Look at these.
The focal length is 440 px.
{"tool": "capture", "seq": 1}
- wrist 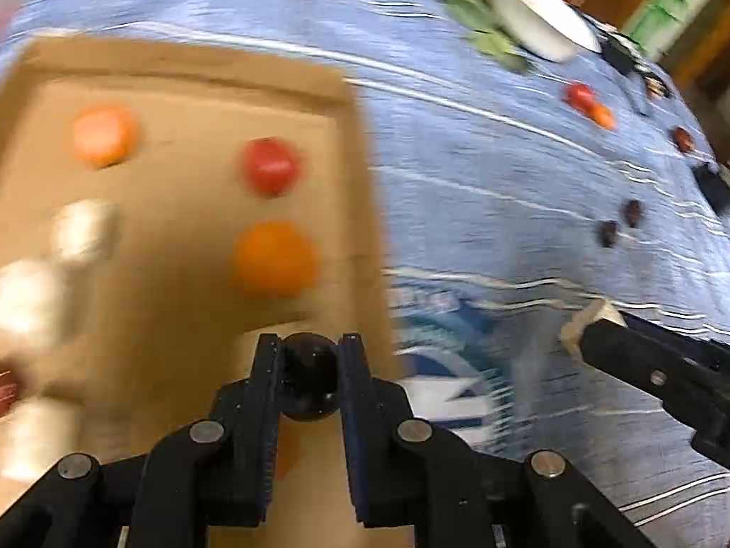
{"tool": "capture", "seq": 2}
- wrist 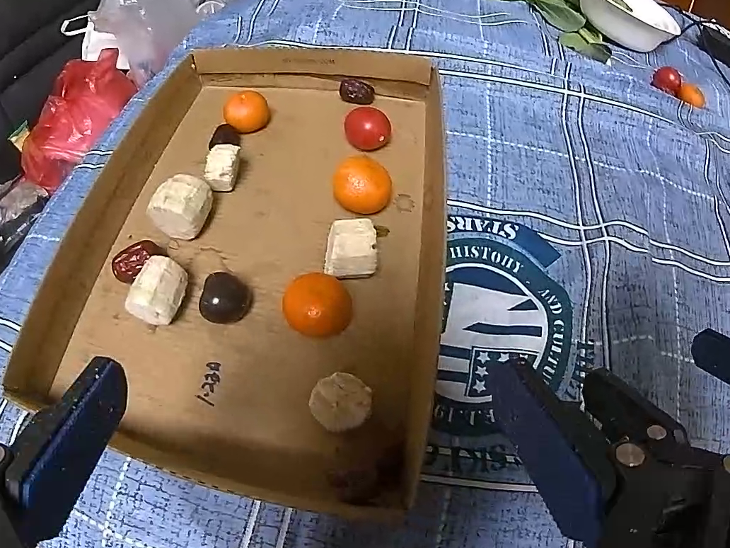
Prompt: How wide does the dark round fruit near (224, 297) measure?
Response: around 1.1 inches

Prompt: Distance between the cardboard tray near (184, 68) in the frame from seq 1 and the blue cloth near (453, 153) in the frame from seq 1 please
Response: around 7.4 inches

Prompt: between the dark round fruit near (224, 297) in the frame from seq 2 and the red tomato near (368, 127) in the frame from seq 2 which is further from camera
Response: the red tomato

